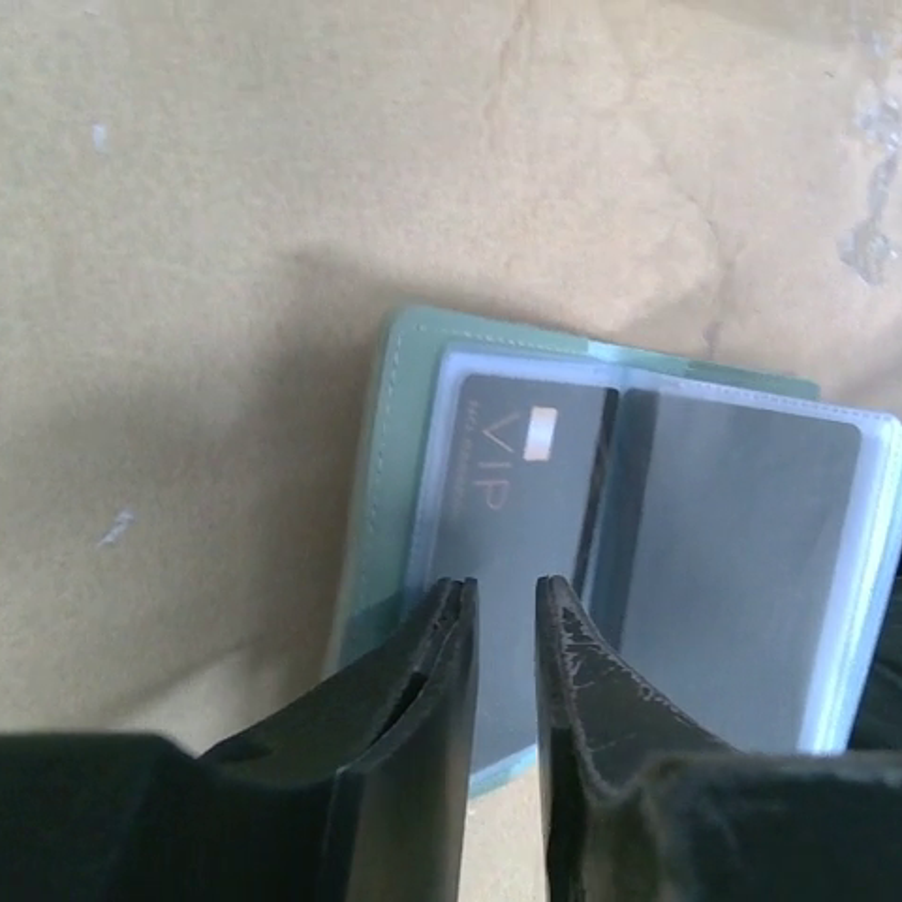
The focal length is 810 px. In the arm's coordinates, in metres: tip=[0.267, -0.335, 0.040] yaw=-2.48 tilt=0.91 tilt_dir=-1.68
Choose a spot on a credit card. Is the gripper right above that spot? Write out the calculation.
Credit card: at (527, 450)
Spot straight below the gripper: (417, 553)
Error right in the image ≈ 0.020 m
Error up in the image ≈ 0.021 m
Image right, in the arm's axes = (cos(yaw), sin(yaw)) = (cos(-2.48), sin(-2.48)) = (-0.789, -0.614)
Image up, in the arm's axes = (-sin(yaw), cos(yaw)) = (0.614, -0.789)
Move = error right · image right + error up · image up = 0.020 · (-0.789, -0.614) + 0.021 · (0.614, -0.789) = (-0.003, -0.029) m
Goal = tip + move = (0.267, -0.335) + (-0.003, -0.029) = (0.264, -0.364) m
Distance to move = √((-0.003)² + (-0.029)²) = 0.029 m
Lined up (within 0.02 m)? 0.029 ≥ 0.02, so no
